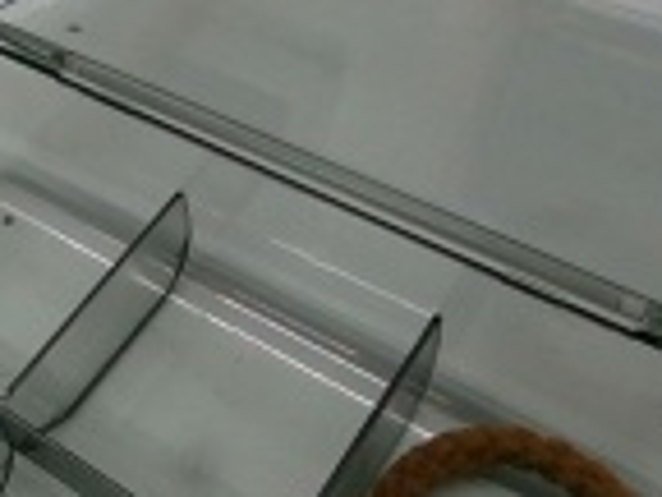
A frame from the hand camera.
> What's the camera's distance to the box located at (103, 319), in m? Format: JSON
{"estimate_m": 0.199}
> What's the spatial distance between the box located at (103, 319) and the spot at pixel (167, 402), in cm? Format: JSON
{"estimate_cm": 2.2}
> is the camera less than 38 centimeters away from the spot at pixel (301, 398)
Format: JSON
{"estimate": true}
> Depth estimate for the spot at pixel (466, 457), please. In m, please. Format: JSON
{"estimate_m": 0.192}
